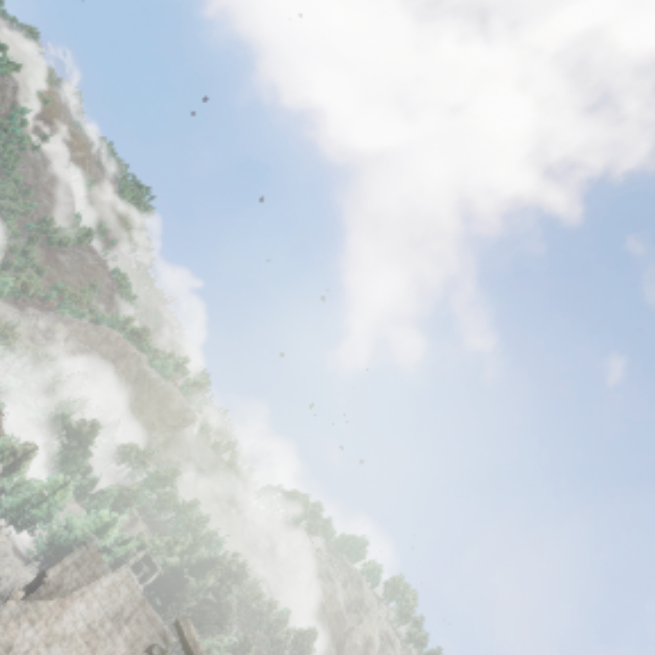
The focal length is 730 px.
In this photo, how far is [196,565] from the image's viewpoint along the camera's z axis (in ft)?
265

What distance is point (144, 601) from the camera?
35.2 meters

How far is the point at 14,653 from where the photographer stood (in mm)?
32971

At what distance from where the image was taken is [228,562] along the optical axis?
79.2 m

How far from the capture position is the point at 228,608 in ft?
257
